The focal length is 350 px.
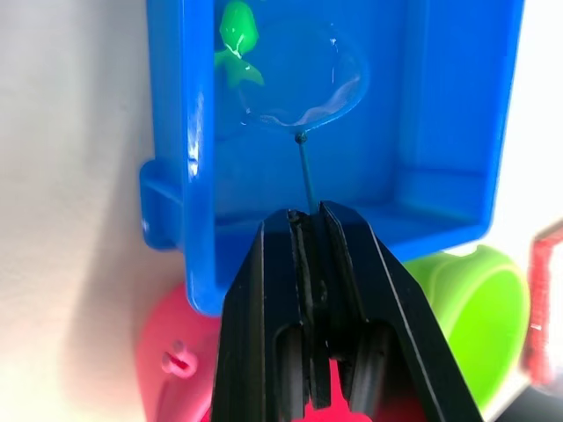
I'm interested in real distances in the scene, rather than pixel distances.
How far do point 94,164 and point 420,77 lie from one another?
21.0 cm

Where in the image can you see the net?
(303, 83)

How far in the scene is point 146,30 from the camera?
0.153 m

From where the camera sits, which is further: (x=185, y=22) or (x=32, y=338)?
(x=32, y=338)

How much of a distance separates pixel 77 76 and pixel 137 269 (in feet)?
0.306

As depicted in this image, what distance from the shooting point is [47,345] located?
0.528 ft

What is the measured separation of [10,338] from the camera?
153 mm

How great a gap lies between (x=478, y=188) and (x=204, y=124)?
186 mm

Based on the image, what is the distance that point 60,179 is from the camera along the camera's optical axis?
0.151 meters

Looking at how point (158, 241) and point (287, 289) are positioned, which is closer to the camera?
point (287, 289)

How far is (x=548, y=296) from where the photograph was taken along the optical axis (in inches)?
17.66

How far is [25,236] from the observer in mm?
149

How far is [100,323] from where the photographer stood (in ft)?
0.560

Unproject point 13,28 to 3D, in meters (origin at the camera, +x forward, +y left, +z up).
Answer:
(0.131, 0.104, 0.069)

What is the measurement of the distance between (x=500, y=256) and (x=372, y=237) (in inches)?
7.88

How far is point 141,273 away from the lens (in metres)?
0.175

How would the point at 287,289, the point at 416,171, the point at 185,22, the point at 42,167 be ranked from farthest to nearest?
the point at 416,171, the point at 42,167, the point at 185,22, the point at 287,289

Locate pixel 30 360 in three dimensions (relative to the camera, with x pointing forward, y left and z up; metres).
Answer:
(0.159, 0.117, -0.071)
